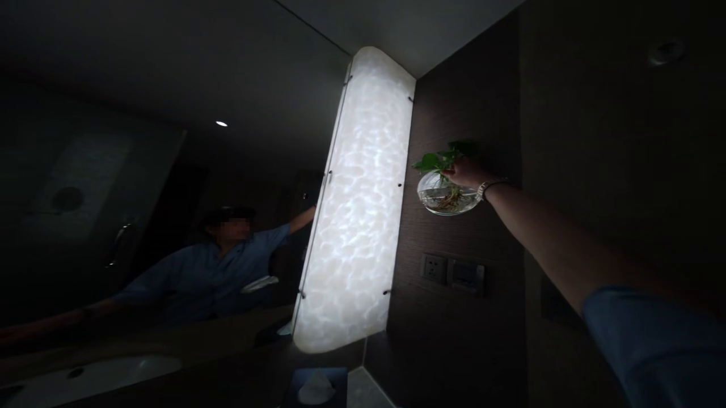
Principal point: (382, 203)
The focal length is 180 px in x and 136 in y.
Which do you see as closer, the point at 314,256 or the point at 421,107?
the point at 314,256

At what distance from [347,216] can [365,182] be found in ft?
0.51

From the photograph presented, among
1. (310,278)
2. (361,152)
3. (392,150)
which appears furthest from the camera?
(392,150)

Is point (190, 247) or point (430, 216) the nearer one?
point (430, 216)

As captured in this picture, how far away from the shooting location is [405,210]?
0.64 meters

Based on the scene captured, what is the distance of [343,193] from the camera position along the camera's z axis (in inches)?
20.94

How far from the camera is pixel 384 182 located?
0.61m

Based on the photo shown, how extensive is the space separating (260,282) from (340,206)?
2.777ft

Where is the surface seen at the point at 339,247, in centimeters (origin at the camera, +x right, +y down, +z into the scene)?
(-11.9, 16.4, 50.0)

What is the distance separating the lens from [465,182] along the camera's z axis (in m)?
0.35

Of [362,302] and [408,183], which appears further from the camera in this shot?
[408,183]

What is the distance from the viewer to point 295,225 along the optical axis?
3.654 ft

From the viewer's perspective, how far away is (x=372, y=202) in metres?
0.57

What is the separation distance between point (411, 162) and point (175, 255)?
1.19 meters

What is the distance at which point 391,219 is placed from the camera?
2.029ft

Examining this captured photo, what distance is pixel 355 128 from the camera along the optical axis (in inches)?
22.65

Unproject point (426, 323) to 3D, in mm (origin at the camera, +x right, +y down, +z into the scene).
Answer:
(112, 407, 459)

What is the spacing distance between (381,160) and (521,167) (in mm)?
385

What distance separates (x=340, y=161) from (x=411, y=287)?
547 mm

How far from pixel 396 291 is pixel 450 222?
0.35 meters

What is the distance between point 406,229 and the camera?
606 mm

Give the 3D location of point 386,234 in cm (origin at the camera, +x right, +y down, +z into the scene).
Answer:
(1.4, 13.7, 60.1)

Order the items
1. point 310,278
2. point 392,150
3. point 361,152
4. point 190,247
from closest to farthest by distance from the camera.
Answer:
point 310,278
point 361,152
point 392,150
point 190,247
